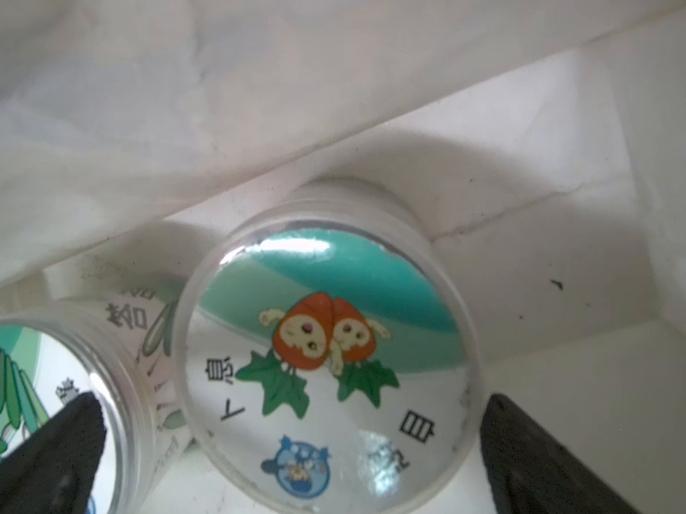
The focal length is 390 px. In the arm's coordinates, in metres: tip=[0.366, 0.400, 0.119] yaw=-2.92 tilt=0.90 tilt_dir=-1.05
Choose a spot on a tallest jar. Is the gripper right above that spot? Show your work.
Tallest jar: pixel (330, 370)
Going straight down, the gripper lands at: (311, 418)
Gap right in the picture: about 0.007 m
Gap up in the picture: about 0.012 m
Picture right, in the arm's axes = (cos(yaw), sin(yaw)) = (cos(-2.92), sin(-2.92)) = (-0.976, -0.220)
Picture up, in the arm's axes = (-sin(yaw), cos(yaw)) = (0.220, -0.976)
Move = gap right * picture right + gap up * picture up = 0.007 * (-0.976, -0.220) + 0.012 * (0.220, -0.976) = (-0.004, -0.013) m
Goal = tip + move = (0.366, 0.400) + (-0.004, -0.013) = (0.362, 0.387) m
Distance to move = sqrt((-0.004)^2 + (-0.013)^2) = 0.014 m
Lined up (within 0.02 m)? 0.014 < 0.02, so yes
